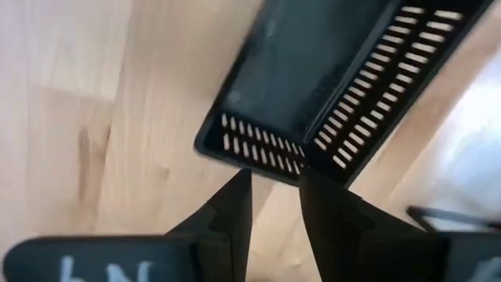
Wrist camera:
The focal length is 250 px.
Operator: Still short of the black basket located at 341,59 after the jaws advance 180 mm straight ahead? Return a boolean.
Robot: false
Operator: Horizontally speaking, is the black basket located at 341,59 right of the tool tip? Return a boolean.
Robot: true
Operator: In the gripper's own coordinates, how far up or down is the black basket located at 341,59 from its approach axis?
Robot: up: 47 mm
